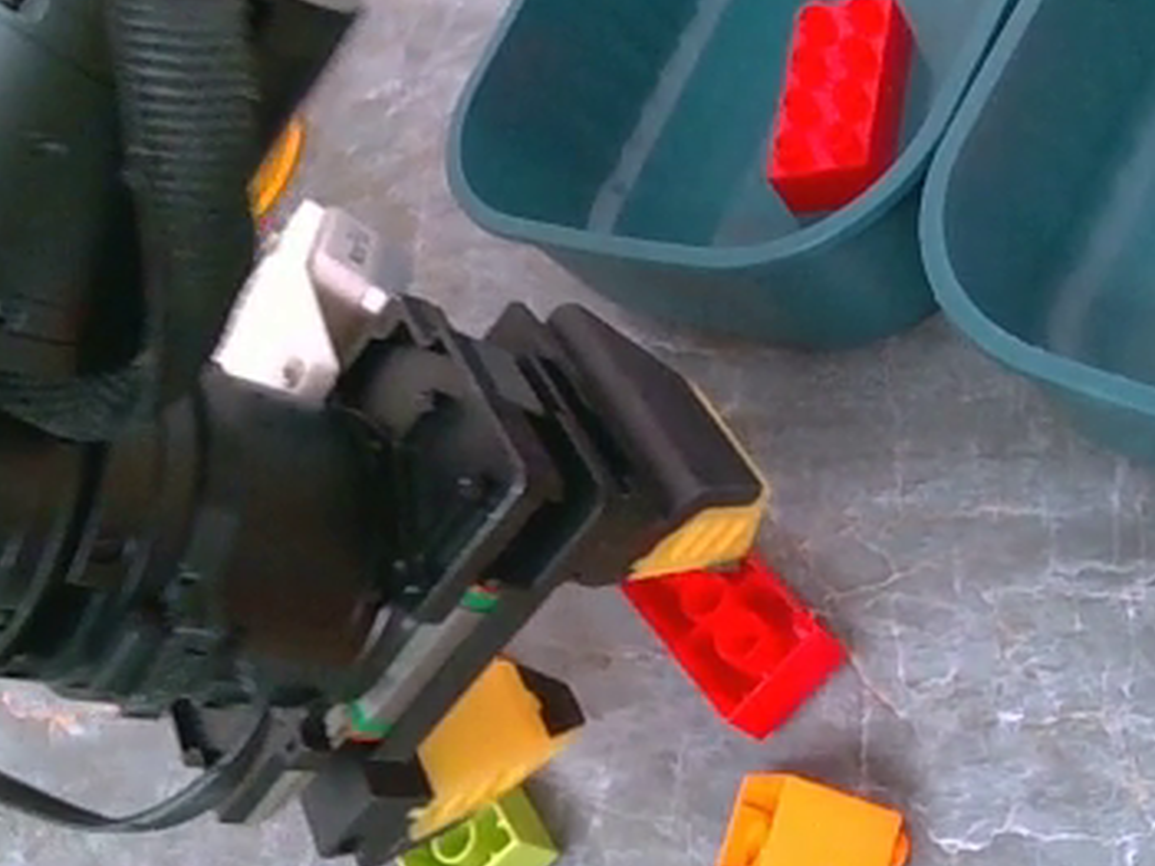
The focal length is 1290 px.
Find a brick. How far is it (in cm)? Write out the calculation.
Pixel: (840, 97)
Opposite edges: (783, 91), (899, 115)
Span in the image = sqrt((899 - 783)^2 + (115 - 91)^2) = 118 px
Real span ≈ 3.5 cm
Distance from the camera = focal length * real span / span in the image = 1290 * 3.5 / 118 = 38.3 cm
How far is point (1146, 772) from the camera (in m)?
0.28
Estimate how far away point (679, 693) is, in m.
0.34
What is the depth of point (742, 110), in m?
0.42
